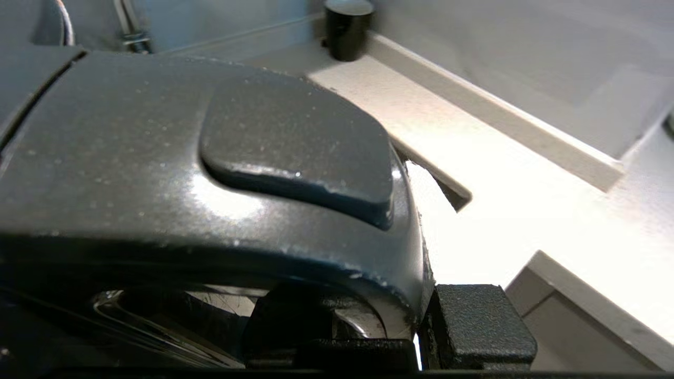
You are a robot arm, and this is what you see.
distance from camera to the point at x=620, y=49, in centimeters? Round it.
Relative to the camera, the point at x=620, y=49 sits at a depth of 41 cm.
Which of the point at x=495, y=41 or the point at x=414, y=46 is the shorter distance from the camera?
Out of the point at x=495, y=41 and the point at x=414, y=46, closest to the camera is the point at x=495, y=41.
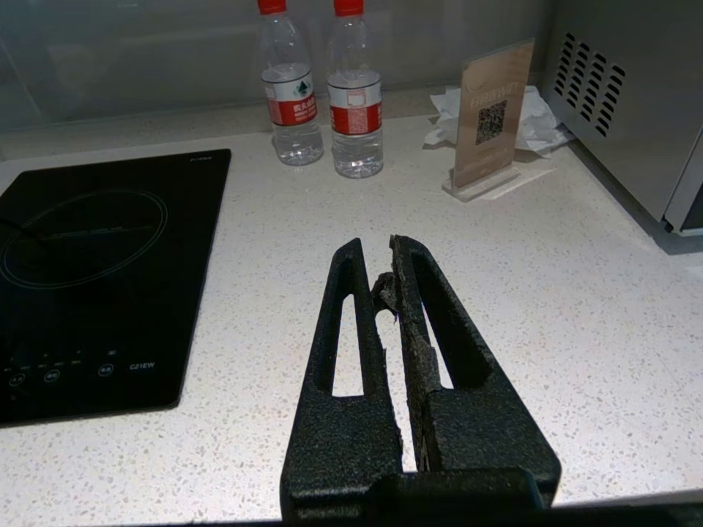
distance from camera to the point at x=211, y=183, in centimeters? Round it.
Relative to the camera, the point at x=211, y=183 sits at a depth of 63 cm.
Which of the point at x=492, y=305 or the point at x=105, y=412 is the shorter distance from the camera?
Out of the point at x=492, y=305 and the point at x=105, y=412, closest to the camera is the point at x=105, y=412.
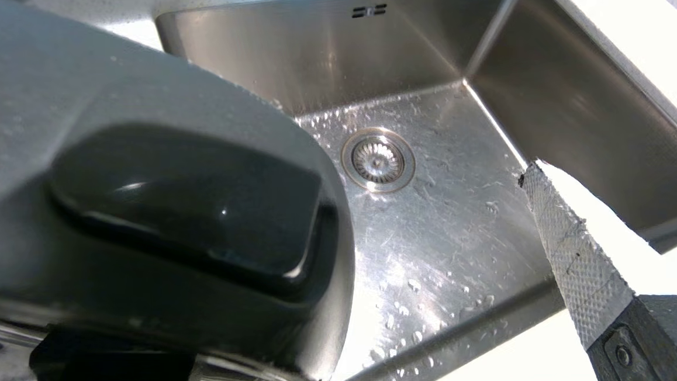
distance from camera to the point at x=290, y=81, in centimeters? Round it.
Relative to the camera, the point at x=290, y=81 sits at a depth of 54 cm.
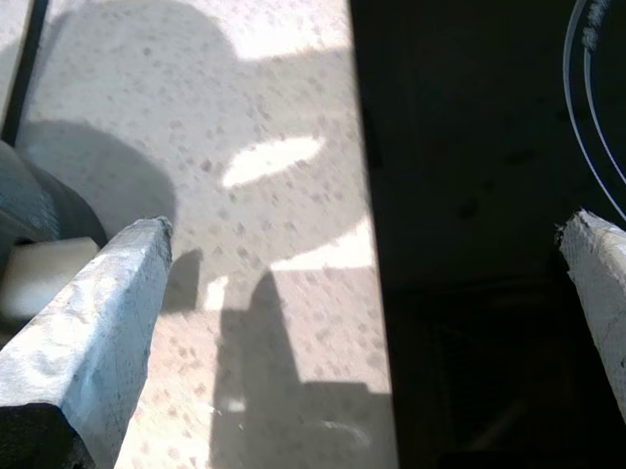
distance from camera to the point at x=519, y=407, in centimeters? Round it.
Relative to the camera, the point at x=519, y=407 sits at a depth of 14 cm.
